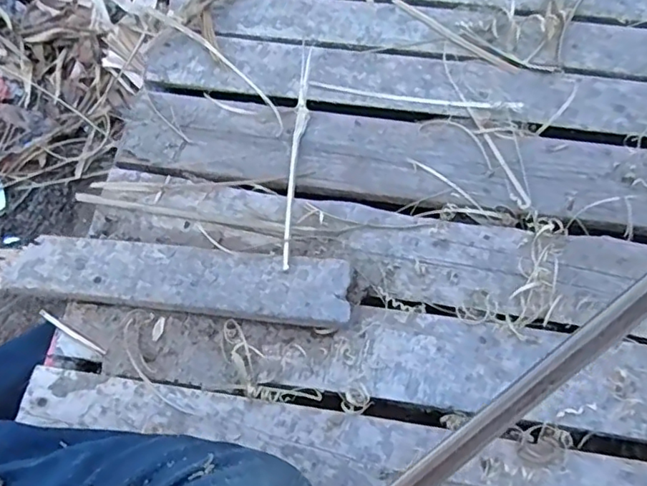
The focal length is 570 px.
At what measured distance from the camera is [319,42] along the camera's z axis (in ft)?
2.052

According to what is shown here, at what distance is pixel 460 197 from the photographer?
1.750 ft

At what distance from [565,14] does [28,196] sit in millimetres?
784

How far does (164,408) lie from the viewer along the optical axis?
42.5 centimetres

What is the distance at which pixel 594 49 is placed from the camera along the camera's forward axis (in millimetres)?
639

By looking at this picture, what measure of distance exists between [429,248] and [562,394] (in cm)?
15.5

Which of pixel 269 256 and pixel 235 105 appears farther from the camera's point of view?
pixel 235 105

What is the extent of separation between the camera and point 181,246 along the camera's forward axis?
1.598ft

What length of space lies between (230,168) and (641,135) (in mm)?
407

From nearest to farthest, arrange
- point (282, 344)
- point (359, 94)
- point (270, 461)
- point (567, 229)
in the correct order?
point (270, 461)
point (282, 344)
point (567, 229)
point (359, 94)

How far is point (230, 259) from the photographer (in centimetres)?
47.7

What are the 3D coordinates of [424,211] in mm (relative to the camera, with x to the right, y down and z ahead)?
(92, -29, 530)

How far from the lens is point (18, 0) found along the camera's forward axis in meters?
1.019

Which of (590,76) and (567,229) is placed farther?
(590,76)

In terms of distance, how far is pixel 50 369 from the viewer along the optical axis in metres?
0.431

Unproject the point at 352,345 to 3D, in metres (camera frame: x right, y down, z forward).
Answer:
(0.023, 0.082, 0.460)

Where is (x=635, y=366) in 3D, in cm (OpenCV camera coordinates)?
(24.2, 9.6, 46.3)

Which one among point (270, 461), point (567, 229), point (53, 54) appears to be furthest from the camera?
point (53, 54)

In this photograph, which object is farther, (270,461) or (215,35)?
(215,35)

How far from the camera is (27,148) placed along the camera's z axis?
88.1 cm

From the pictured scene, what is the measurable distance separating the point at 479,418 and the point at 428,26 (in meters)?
0.497

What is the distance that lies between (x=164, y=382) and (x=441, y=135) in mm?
346

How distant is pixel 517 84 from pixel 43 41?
0.815m
